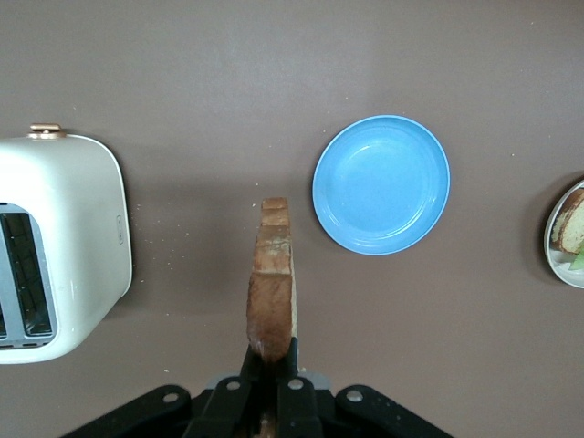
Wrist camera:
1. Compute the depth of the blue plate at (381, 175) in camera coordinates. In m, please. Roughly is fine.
0.51 m
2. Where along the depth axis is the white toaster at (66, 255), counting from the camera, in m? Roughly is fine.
0.34 m
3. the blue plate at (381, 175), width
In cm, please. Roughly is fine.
20 cm
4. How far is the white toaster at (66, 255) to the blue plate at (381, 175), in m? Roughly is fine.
0.40 m
